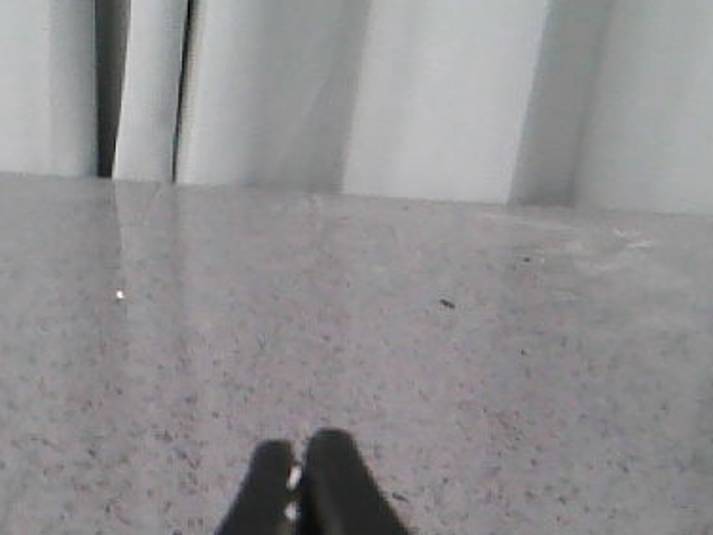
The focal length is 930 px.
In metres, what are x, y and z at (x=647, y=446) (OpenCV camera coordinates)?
(0.108, 0.067, 0.359)

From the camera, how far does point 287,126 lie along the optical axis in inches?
25.60

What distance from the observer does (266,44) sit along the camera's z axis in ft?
2.015

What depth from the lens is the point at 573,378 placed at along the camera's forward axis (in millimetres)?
407

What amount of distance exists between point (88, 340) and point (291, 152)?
0.973 ft

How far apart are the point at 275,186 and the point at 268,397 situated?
0.319 metres

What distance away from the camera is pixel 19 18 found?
0.590 metres

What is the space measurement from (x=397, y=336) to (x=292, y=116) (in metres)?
0.266

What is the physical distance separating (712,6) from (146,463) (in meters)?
0.508

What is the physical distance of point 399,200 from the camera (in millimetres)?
641

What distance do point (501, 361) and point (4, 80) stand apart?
0.392 metres

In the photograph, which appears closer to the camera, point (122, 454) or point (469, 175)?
point (122, 454)

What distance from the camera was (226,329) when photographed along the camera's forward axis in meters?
0.421

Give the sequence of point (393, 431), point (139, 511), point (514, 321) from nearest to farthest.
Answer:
point (139, 511) < point (393, 431) < point (514, 321)

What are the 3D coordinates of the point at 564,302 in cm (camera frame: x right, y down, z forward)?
(10.7, 1.8, 49.1)

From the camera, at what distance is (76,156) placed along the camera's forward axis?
62.5cm

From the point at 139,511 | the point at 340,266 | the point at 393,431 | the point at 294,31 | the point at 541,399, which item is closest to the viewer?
the point at 139,511

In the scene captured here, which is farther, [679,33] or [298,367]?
[679,33]

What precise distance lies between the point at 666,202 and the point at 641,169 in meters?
0.029

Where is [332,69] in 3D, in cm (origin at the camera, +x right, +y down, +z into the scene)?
(-1.7, -13.9, 65.4)

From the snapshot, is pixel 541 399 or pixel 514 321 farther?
pixel 514 321

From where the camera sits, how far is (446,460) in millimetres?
334

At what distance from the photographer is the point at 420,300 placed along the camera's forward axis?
475 millimetres
